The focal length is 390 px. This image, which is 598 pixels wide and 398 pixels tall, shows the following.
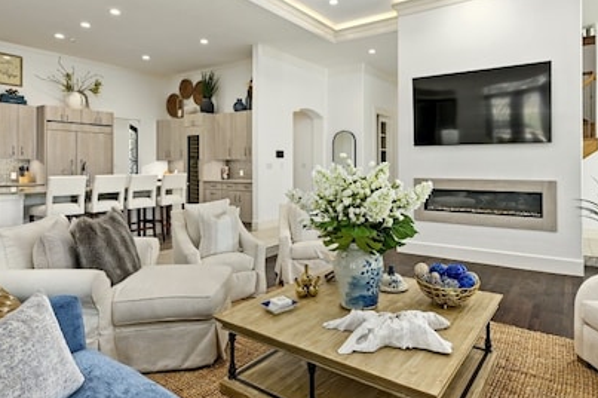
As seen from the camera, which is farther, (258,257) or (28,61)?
(28,61)

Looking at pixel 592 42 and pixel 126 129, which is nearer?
pixel 592 42

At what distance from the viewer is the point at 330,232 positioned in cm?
195

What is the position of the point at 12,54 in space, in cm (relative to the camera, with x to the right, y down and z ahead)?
(-462, -239, 645)

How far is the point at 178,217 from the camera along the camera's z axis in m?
3.42

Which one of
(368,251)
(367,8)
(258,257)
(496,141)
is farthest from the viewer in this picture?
(367,8)

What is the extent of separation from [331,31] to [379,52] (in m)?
1.05

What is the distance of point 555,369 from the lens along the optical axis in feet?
7.01

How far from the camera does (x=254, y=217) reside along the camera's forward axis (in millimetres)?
6459

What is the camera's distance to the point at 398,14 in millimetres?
4617

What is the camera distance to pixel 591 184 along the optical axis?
500 centimetres

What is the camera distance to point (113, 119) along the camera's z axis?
766cm

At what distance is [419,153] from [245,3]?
2.78 metres

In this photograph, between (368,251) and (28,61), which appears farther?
(28,61)

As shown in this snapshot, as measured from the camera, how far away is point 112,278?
2.47 metres

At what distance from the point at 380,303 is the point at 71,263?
5.90ft

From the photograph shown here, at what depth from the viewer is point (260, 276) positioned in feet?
10.8

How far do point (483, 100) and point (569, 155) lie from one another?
1.04 m

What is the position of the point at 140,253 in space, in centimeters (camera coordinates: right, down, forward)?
(-112, 37, 292)

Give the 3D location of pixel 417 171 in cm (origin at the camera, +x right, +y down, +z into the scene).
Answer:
(150, -36, 470)

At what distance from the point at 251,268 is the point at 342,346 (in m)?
1.75

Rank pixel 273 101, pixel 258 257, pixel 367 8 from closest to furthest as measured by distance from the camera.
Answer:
pixel 258 257, pixel 367 8, pixel 273 101

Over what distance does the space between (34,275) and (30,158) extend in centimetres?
558
